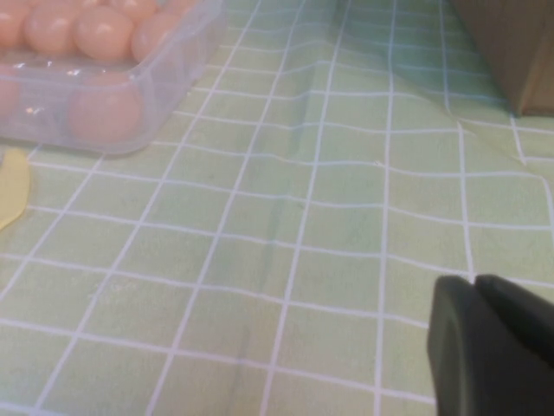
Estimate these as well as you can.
Based on this photo, what's the distance between the box at (186, 52) and the point at (231, 214)? Reply in plain English. -> The vector from the box at (186, 52) to the point at (231, 214) has a length of 13.4 centimeters.
Has the box at (186, 52) got more than 30 centimeters of space between it and the camera? True or false? -> True.
How far away does the point at (270, 306) sit from the point where this was shot? Reply in plain English. -> The distance from the camera to the point at (270, 306) is 26.2 centimeters.
